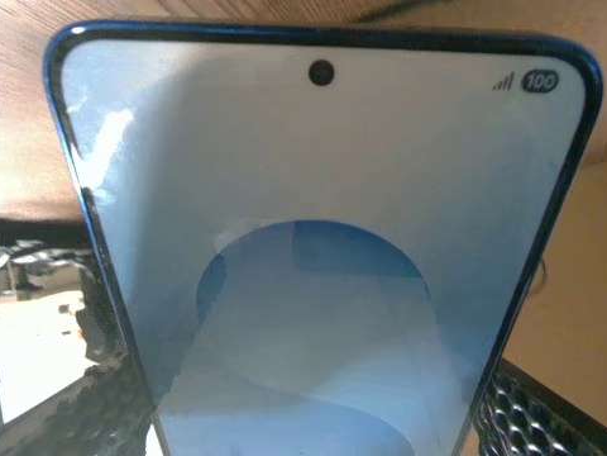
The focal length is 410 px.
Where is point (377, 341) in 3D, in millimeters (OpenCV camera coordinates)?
(14, 22, 79)

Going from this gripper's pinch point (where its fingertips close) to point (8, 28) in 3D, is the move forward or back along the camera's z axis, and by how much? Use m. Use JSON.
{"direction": "forward", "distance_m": 0.059}

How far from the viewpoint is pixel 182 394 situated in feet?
0.293

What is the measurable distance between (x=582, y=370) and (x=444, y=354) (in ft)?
2.969

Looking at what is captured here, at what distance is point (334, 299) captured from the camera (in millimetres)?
74

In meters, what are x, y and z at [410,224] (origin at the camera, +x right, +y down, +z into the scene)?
(0.017, -0.001, 0.066)

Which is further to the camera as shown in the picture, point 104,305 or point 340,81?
point 104,305

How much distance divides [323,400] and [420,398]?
0.021 meters

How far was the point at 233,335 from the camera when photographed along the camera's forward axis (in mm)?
80

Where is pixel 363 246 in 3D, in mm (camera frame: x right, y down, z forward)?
(10, 3, 69)

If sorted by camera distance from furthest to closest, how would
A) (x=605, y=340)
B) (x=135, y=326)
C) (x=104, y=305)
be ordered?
(x=605, y=340)
(x=104, y=305)
(x=135, y=326)

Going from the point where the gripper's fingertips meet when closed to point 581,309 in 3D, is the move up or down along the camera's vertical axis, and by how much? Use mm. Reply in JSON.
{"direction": "down", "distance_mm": 129}

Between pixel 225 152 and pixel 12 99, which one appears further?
pixel 12 99

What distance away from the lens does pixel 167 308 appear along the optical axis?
0.077 metres

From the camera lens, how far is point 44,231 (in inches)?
17.41

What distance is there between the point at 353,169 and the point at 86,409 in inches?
2.34

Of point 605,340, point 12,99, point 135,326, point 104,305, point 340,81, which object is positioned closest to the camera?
point 340,81

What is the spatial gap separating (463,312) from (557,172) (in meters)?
0.029

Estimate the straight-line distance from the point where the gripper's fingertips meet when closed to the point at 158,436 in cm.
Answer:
3.9

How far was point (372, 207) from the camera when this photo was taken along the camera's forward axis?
65mm

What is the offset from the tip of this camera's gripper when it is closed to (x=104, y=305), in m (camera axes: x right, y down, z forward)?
(-0.250, 0.063, 0.424)

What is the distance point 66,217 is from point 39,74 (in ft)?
0.890

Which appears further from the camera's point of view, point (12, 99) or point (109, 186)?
point (12, 99)

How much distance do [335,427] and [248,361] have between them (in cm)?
2.6

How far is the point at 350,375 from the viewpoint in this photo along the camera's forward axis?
0.273 feet

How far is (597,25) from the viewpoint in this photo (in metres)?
0.226

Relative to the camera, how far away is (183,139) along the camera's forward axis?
6.1 centimetres
